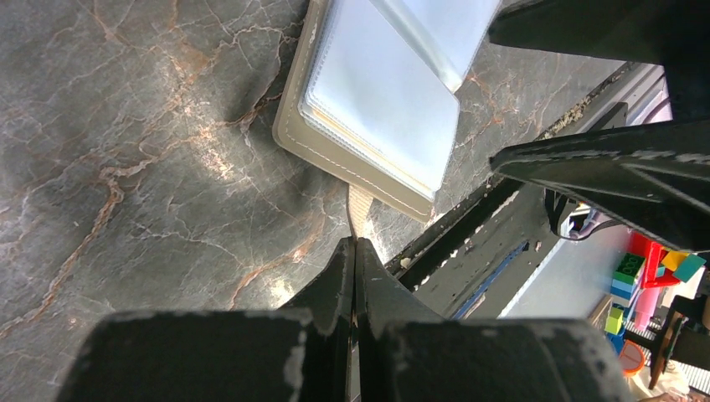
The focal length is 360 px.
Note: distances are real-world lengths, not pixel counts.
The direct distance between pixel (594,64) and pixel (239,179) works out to 0.377 m.
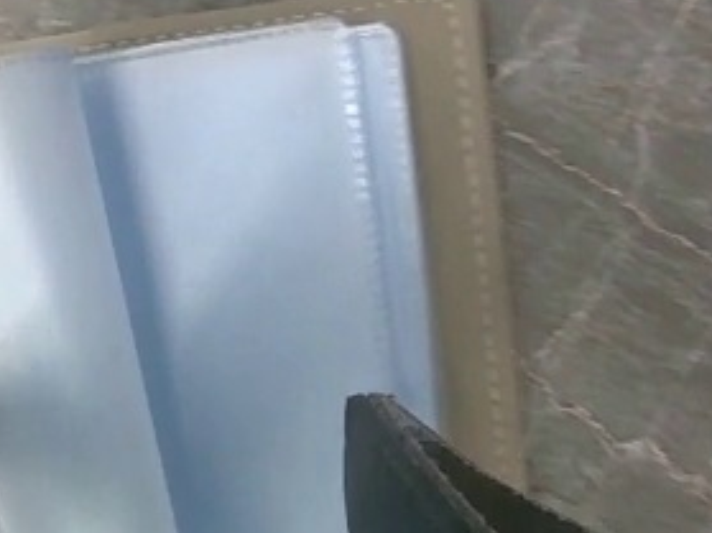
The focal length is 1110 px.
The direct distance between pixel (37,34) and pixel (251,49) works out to 0.037 m.
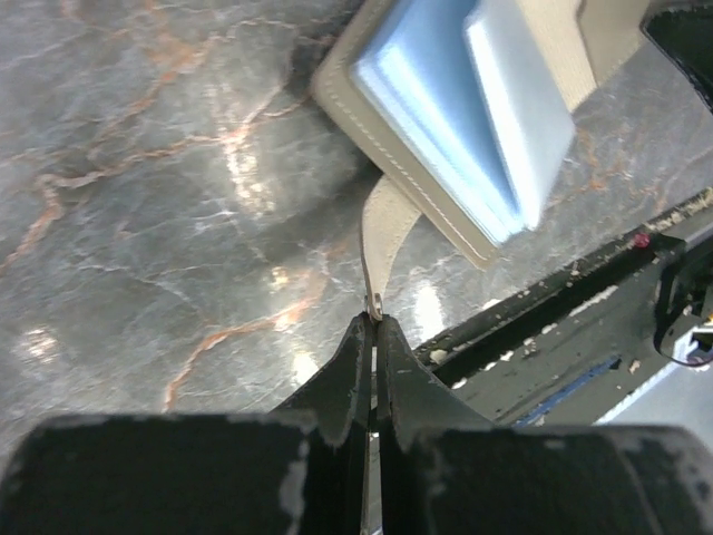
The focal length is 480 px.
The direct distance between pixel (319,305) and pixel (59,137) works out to 0.096 m.
